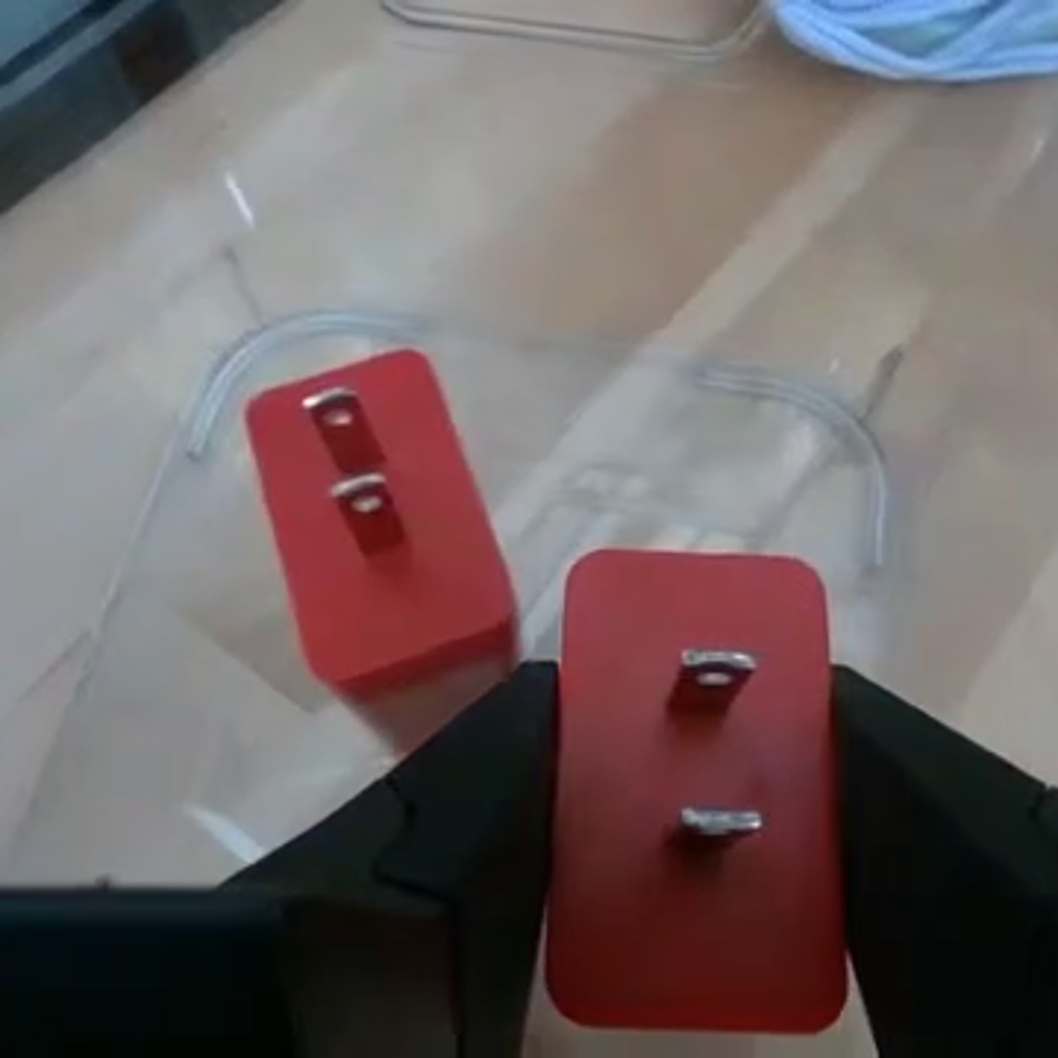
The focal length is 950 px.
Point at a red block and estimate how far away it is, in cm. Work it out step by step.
Position in the image: (395, 571)
Opposite edges: (342, 368), (424, 684)
Size in pixels = √((424 - 342)² + (684 - 368)²) = 326 px
Actual size ≈ 4.6 cm
Depth = focal length × actual size / size in pixels = 950 × 4.6 / 326 = 13.4 cm
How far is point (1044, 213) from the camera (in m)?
0.225
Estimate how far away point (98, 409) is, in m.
0.202
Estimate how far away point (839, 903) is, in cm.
9.0
